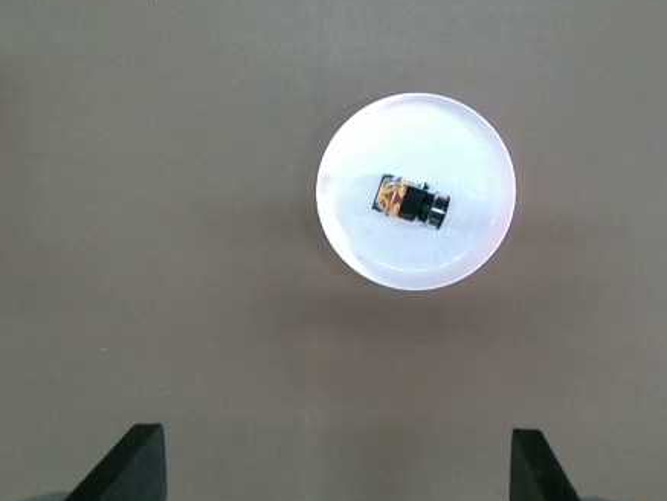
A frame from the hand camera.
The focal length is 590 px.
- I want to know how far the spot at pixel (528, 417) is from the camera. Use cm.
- 60.3 centimetres
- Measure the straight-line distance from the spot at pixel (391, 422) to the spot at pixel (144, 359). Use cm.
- 26.2 centimetres
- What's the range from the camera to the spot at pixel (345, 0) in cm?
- 52.5 centimetres
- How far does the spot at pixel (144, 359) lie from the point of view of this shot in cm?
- 62.6 centimetres
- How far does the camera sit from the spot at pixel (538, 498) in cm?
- 11.9 centimetres
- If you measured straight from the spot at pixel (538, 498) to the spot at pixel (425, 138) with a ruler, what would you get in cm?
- 45.6 centimetres
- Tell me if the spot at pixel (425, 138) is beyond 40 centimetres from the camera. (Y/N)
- Y
